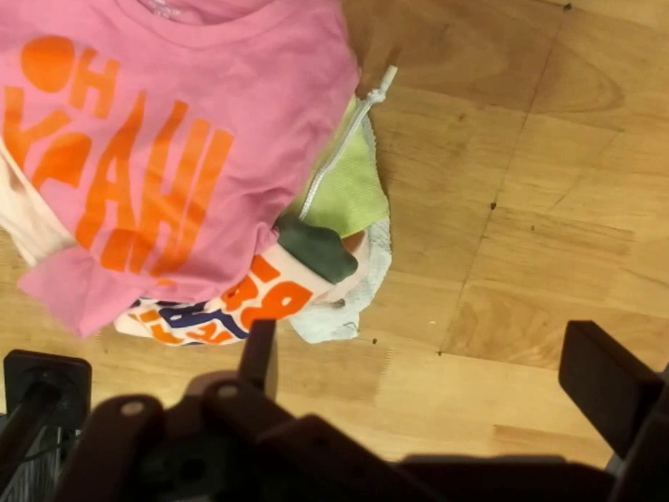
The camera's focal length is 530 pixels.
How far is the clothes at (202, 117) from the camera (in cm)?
35.4
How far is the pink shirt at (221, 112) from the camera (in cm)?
35.4
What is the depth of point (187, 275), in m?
0.337
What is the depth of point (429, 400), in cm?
54.2
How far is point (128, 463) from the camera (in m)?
0.092
